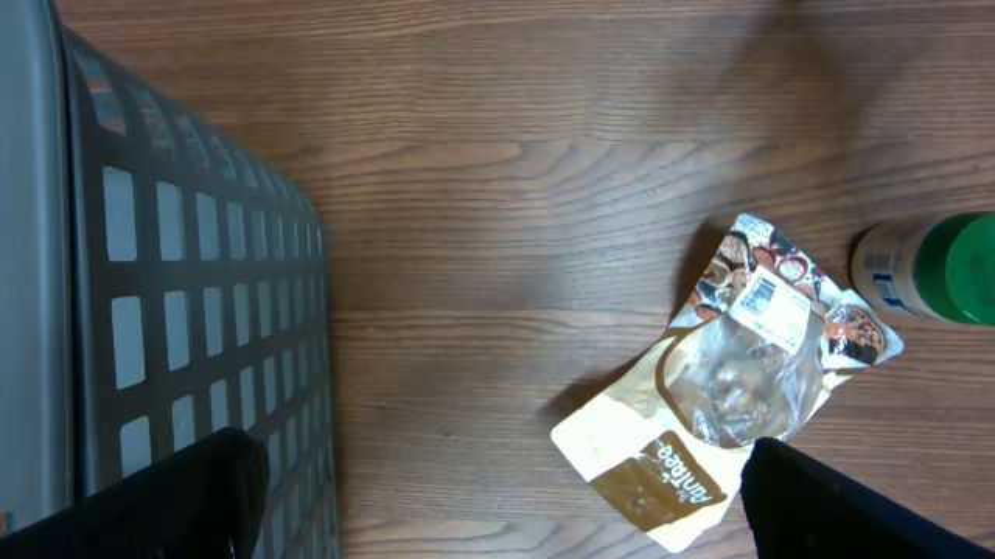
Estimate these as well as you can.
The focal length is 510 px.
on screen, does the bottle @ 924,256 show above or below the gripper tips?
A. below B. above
B. above
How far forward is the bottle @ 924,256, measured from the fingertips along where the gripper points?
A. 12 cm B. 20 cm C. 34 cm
B. 20 cm
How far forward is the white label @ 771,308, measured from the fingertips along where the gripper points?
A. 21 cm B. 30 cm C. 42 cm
A. 21 cm
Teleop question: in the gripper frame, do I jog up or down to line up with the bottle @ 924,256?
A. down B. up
A. down
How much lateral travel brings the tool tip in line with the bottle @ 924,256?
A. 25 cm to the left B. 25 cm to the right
B. 25 cm to the right
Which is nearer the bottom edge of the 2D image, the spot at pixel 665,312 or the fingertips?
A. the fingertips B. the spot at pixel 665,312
A. the fingertips
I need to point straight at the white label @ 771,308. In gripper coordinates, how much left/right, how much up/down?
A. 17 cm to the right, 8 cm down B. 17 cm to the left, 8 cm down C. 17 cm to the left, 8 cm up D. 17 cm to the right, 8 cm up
A. 17 cm to the right, 8 cm down
